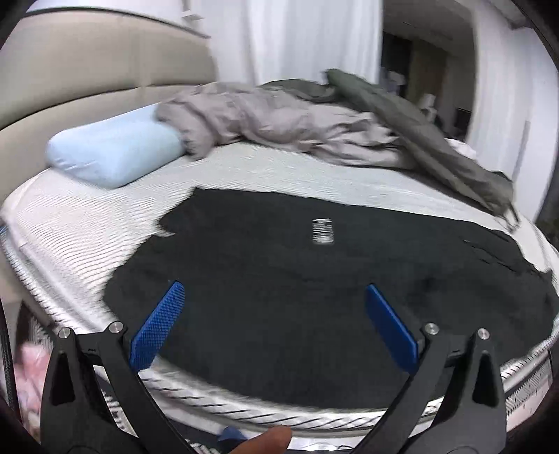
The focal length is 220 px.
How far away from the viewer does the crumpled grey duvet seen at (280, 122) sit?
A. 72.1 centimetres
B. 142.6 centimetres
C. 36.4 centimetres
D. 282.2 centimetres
A
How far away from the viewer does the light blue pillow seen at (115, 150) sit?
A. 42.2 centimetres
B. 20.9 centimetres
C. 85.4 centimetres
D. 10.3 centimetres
A
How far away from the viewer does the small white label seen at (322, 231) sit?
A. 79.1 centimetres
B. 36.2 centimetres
B
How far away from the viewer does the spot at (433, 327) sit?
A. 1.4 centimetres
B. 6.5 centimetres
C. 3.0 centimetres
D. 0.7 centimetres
B
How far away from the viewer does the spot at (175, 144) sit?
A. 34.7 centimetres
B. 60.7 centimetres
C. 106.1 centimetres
B
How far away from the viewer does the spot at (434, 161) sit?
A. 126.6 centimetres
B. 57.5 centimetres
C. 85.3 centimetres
B
